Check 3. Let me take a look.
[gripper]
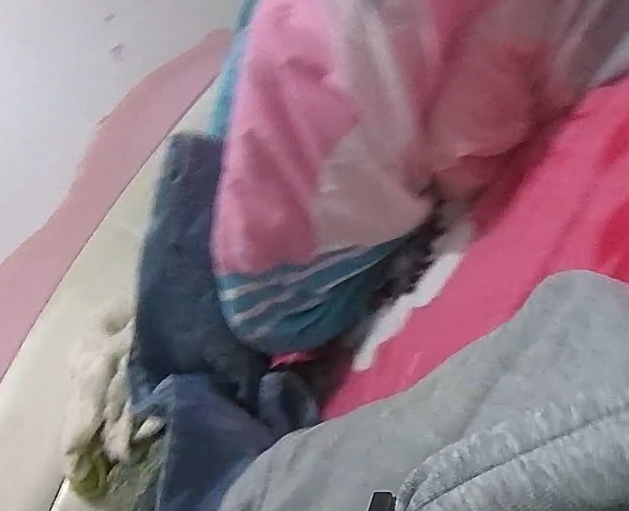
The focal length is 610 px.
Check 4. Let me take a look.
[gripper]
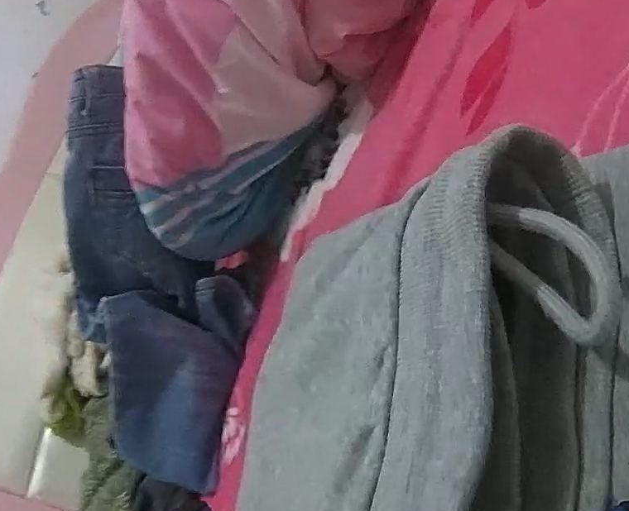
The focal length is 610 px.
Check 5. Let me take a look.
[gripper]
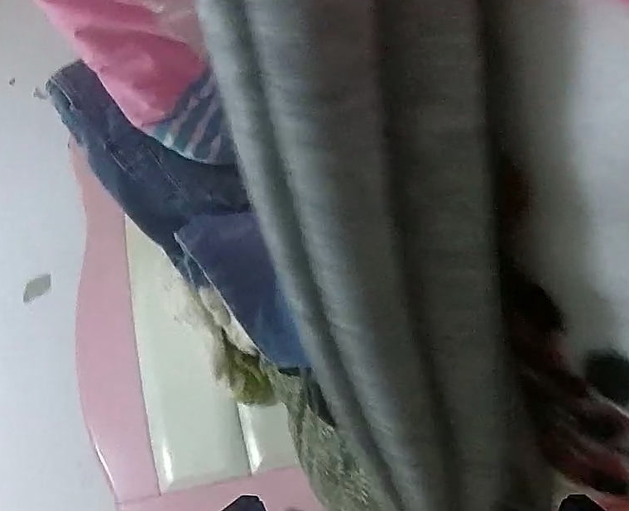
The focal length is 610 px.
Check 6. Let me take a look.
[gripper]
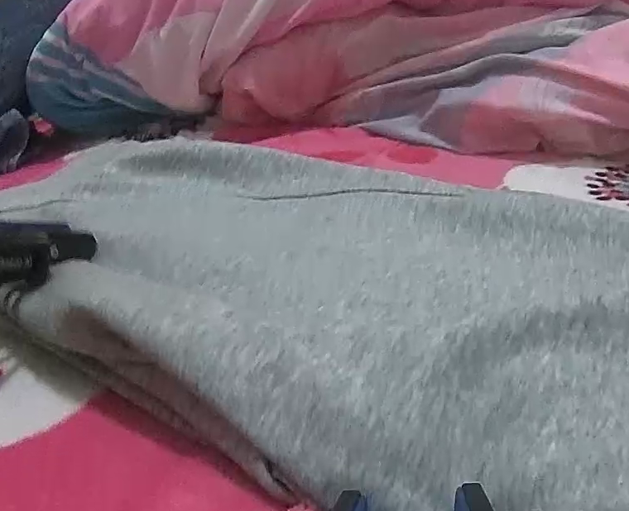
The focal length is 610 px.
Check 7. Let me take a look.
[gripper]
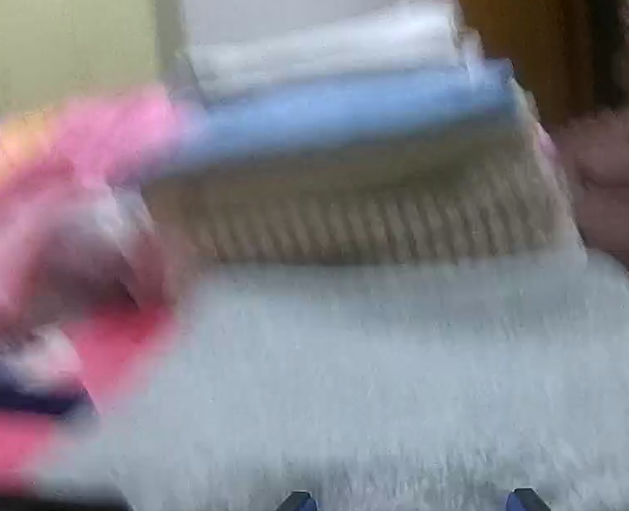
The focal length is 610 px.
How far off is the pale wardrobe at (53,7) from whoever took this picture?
~223.8 cm
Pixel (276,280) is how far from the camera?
~36.9 cm
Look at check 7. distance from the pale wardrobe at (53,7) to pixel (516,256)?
~245.9 cm
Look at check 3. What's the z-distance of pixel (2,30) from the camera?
~146.7 cm
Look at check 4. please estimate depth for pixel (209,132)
~56.7 cm
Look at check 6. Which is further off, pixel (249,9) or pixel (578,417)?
Pixel (249,9)
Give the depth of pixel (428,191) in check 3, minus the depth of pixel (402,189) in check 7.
18.6 cm
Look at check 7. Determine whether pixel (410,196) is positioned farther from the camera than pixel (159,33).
Nope
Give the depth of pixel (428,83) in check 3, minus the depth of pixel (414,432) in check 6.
30.4 cm
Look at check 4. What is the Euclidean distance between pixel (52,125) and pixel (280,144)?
~92.4 cm
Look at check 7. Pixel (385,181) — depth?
~35.2 cm
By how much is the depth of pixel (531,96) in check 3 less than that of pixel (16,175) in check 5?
104.1 cm
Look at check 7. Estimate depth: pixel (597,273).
~34.7 cm
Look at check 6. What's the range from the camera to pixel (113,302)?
~22.2 cm
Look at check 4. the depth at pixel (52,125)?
~131.1 cm
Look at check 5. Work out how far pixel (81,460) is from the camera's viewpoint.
~119.7 cm
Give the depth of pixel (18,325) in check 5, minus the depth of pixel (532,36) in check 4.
104.3 cm
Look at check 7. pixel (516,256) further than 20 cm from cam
Yep
